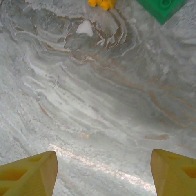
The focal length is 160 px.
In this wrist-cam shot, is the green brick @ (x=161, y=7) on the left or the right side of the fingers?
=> right
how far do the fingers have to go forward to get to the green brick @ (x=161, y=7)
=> roughly 105 mm
